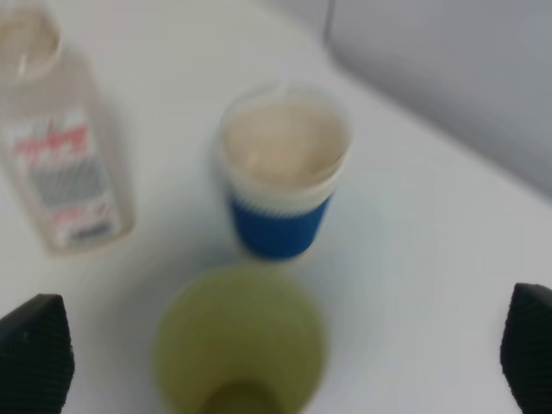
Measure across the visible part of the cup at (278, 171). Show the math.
True size ≈ 6.9 cm
Opposite edges: (222, 171), (341, 171)
Size in the image = 341 - 222 = 119 px
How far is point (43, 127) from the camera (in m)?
0.29
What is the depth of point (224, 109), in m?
0.47
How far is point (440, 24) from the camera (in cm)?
45.0
